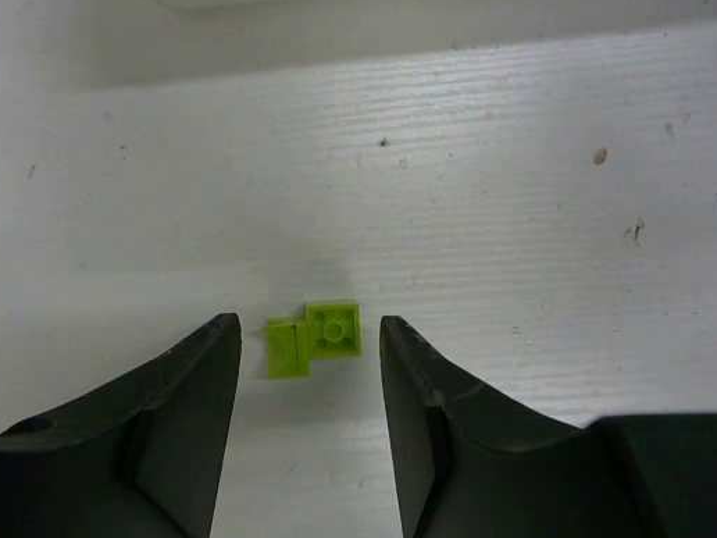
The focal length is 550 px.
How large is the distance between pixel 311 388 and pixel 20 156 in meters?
0.116

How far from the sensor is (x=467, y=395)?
0.298ft

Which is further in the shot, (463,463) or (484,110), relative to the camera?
(484,110)

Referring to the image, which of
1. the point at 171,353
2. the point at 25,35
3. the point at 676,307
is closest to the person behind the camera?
the point at 171,353

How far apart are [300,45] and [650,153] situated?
118mm

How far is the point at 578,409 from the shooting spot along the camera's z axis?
0.182 metres

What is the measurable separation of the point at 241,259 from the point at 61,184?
6.0cm

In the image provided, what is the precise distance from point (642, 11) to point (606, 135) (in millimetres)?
41

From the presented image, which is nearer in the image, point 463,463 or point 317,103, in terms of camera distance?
point 463,463

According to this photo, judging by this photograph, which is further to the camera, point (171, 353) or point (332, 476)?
point (332, 476)

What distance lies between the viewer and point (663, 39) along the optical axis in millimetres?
177

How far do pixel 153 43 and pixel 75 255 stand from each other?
0.229 feet

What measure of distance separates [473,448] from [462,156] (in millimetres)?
127

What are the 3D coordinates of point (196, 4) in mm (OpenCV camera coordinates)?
(-49, -80, 161)

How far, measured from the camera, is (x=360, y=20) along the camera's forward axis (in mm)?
169

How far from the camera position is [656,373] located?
18.4 centimetres

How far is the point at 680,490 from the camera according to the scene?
0.105ft

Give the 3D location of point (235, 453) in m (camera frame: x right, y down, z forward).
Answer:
(-0.040, 0.060, 0.174)

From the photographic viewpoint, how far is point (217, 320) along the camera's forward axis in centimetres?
13.9

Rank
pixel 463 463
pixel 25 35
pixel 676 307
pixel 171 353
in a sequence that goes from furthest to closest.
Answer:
1. pixel 676 307
2. pixel 25 35
3. pixel 171 353
4. pixel 463 463

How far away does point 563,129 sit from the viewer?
0.176 meters

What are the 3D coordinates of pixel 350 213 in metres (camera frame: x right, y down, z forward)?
(-0.003, -0.018, 0.172)

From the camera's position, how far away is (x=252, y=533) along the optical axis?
0.176 m
